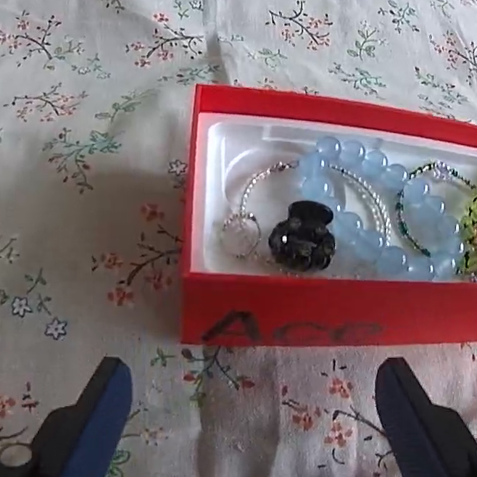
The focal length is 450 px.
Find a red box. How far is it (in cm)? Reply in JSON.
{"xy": [227, 309], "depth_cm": 14.7}
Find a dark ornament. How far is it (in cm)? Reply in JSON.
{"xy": [299, 240], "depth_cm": 15.3}
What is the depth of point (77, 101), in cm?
25.7
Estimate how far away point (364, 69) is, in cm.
32.7
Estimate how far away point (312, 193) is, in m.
0.18
